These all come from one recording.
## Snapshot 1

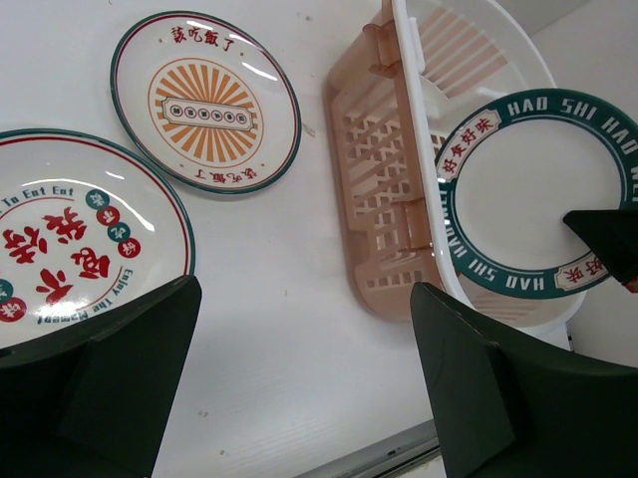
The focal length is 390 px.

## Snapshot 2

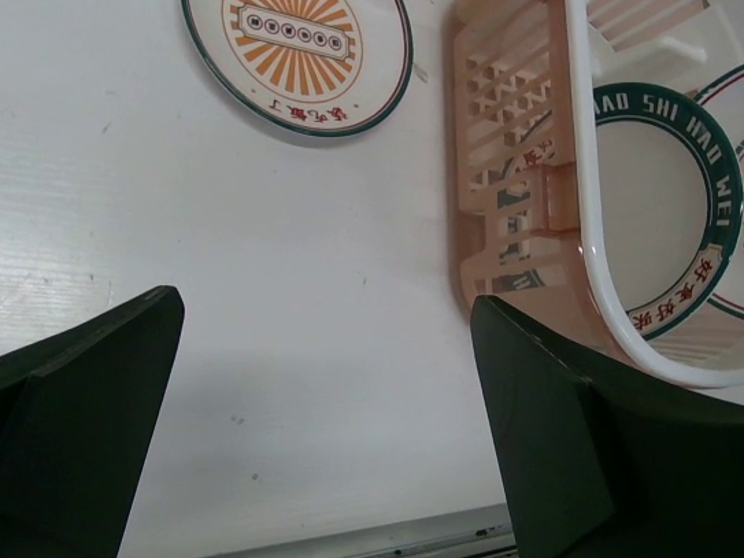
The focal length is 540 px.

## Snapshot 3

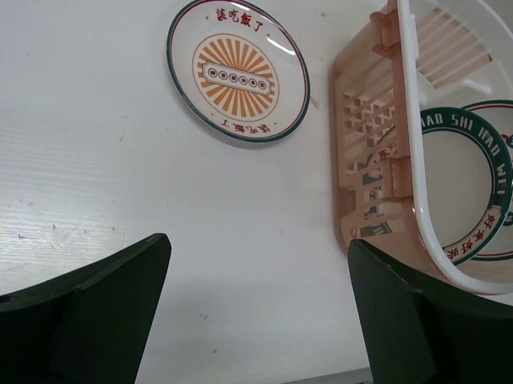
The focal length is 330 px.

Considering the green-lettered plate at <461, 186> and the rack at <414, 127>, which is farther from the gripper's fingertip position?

green-lettered plate

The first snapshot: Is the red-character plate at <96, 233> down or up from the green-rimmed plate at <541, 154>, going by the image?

down

